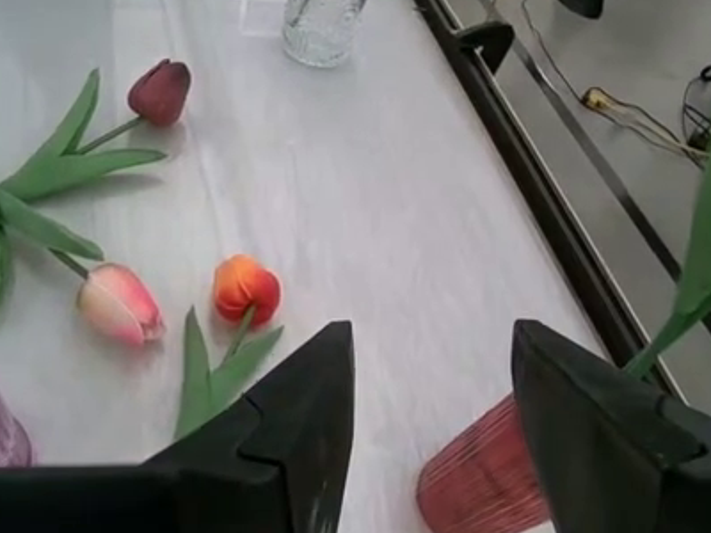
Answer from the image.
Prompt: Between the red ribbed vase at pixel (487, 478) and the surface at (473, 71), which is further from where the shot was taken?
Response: the surface at (473, 71)

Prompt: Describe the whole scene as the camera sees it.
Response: A black two-fingered gripper reaches over a pale table where several artificial tulips with green leaves are lying. A red ribbed container is partly hidden by the right finger, and a clear glass vessel stands near the top. Beyond the dark edge of the table, some cables lie on a grey surface.

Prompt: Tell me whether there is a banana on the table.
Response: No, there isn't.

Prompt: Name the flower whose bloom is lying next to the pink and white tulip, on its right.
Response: The orange-red tulip

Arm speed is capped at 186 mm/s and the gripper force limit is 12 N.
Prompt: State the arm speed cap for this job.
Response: 186 mm/s

